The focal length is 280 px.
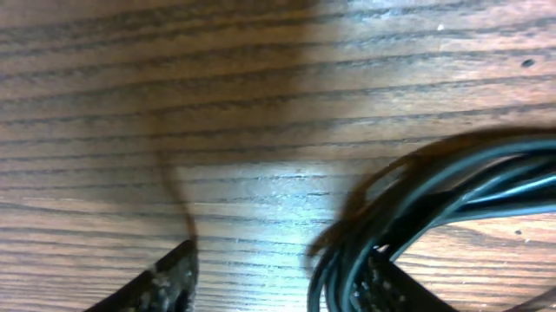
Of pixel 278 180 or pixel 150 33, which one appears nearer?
pixel 150 33

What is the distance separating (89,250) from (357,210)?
9.5 cm

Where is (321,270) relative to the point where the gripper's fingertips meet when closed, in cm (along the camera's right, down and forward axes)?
(1.6, 0.8, 0.6)

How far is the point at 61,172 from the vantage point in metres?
0.083

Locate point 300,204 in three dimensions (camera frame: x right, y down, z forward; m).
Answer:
(0.007, 0.015, 0.090)

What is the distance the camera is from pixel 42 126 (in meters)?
0.076

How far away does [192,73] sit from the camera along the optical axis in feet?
0.227

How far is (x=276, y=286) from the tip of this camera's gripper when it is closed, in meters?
0.023

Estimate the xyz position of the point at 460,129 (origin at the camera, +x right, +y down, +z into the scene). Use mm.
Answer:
(50, -7, 77)

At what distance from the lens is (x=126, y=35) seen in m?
0.065

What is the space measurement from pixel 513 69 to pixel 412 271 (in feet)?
0.250

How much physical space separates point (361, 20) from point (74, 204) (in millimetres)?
99

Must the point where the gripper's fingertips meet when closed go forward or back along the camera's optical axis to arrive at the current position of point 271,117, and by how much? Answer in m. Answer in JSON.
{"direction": "back", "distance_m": 0.020}

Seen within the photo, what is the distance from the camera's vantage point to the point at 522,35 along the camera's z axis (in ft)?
0.214

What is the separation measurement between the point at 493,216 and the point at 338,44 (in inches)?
2.84

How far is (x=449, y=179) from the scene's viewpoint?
0.273 ft

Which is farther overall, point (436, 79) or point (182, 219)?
point (182, 219)

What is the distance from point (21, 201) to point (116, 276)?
41 millimetres

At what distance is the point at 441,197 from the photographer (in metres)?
0.084

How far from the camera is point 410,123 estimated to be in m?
0.076

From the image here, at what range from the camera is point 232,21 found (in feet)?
0.208

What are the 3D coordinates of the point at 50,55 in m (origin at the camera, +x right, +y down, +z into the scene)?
(-0.055, -0.024, 0.067)

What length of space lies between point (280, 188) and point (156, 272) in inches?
1.57

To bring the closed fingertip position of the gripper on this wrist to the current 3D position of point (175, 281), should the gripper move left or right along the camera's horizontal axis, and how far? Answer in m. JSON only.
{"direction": "left", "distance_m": 0.027}

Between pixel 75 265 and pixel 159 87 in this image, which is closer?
pixel 159 87
